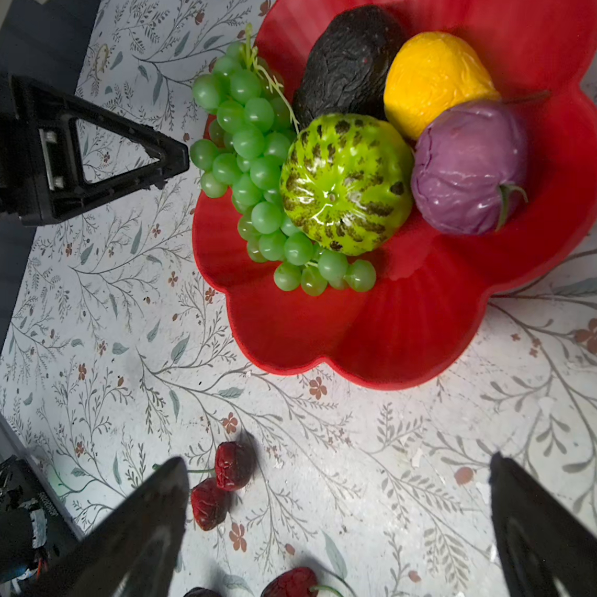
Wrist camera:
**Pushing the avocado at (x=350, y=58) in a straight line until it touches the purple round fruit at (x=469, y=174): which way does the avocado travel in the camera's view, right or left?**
Right.

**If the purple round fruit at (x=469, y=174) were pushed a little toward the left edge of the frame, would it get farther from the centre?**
No.

